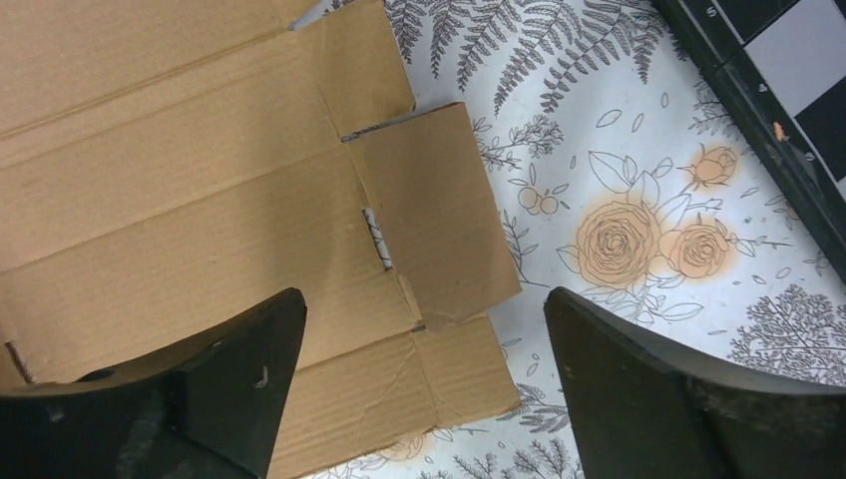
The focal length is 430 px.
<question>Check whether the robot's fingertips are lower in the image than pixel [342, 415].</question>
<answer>no</answer>
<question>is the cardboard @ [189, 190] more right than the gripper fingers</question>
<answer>no</answer>
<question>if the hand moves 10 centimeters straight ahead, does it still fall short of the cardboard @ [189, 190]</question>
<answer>no</answer>
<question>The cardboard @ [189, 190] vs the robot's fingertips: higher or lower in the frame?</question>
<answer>higher</answer>
